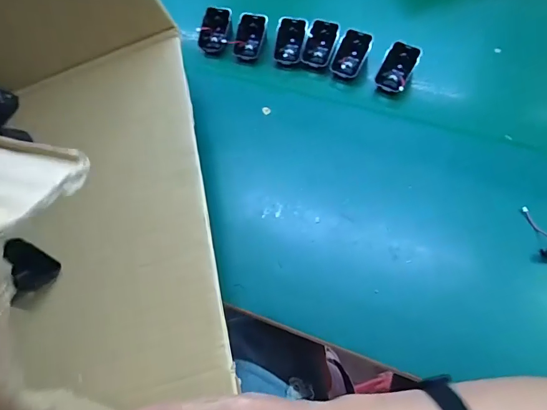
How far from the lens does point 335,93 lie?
579 millimetres

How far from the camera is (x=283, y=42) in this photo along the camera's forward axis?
57.2 centimetres

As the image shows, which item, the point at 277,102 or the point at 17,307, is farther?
the point at 277,102

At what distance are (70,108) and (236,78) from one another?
0.800ft

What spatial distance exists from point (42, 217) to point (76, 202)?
4.1 cm

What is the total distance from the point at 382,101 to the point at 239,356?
0.39 metres

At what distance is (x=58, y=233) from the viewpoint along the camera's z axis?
48.0cm

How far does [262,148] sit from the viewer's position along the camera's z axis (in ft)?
2.11

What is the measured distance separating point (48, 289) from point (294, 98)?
0.42 metres

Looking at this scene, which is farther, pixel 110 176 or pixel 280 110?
pixel 280 110

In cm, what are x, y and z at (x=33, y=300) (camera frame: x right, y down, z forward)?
(-25.9, 10.2, 43.7)

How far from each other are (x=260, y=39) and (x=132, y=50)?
0.19 m

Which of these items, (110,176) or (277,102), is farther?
(277,102)

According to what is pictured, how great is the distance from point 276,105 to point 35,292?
1.346ft

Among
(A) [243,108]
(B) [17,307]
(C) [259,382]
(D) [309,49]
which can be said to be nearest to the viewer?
(B) [17,307]

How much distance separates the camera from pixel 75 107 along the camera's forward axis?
0.54 meters

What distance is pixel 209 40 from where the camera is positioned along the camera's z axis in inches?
23.70

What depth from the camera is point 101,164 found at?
0.52m

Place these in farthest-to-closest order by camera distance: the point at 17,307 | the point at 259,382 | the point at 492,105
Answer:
1. the point at 492,105
2. the point at 259,382
3. the point at 17,307

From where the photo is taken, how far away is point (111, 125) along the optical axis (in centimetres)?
52.8

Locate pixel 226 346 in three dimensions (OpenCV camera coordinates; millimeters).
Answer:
(-42, 128, 359)

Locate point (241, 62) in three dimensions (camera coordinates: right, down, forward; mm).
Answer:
(-51, -226, 606)

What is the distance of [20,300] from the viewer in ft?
1.42
